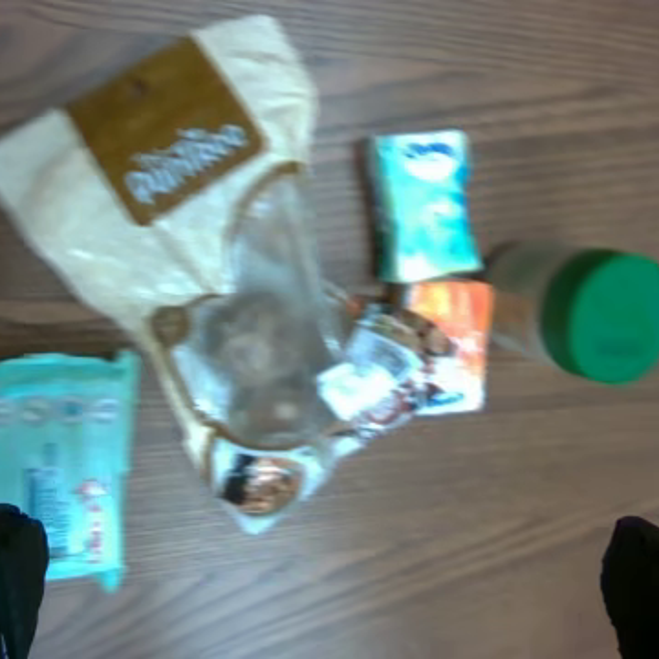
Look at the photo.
Question: If the tan PanTree snack bag at (143, 182) were knocked straight sideways toward the closer of the photo's left and right edges, which edge would it head for, left or right? Format: JSON
Answer: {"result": "left"}

Question: Does moving the tan PanTree snack bag at (143, 182) to the image centre require increasing its x-coordinate? Format: JSON
Answer: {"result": "yes"}

Question: If the teal wipes pack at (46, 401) is struck on the side facing away from the jar, which way does it get knocked from the camera's view, right or left? Format: JSON
Answer: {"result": "right"}

Question: Suppose someone mistakenly exchanged the positions of the jar and the teal wipes pack. Would the teal wipes pack end up on the left or right of the jar from this camera's view? Format: JSON
Answer: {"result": "right"}

